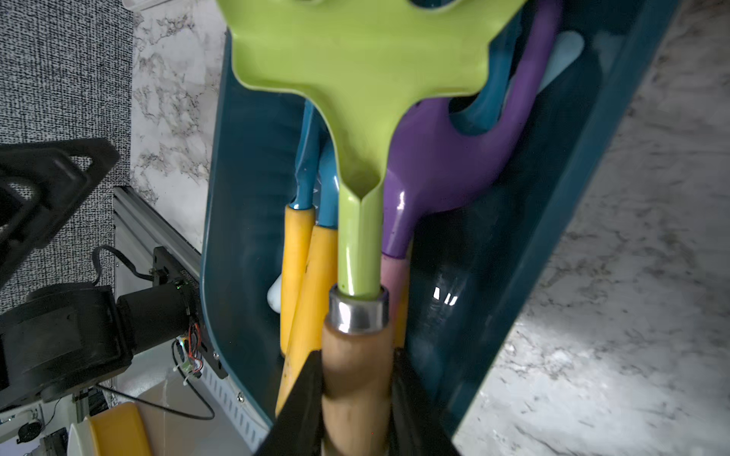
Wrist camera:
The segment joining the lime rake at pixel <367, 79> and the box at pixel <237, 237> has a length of 14.0cm.
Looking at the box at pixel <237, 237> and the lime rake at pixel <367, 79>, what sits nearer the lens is the lime rake.
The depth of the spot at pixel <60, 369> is 21.2cm.
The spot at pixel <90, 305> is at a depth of 24.3cm.
